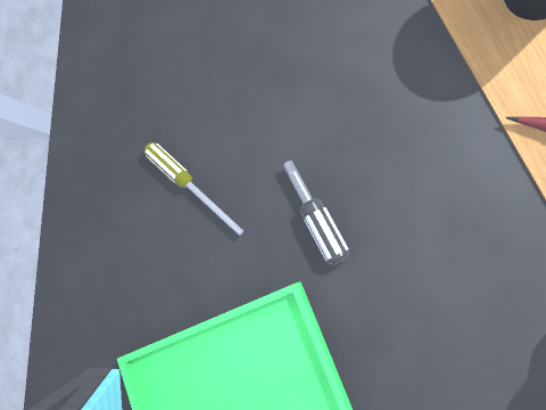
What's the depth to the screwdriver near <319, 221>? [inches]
13.2in
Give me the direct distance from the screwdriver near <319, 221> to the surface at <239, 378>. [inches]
5.5in
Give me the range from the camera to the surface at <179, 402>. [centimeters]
37.1cm
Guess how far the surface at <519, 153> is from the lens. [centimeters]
31.5cm
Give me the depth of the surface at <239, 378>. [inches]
14.1in
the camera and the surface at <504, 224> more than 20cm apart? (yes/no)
yes
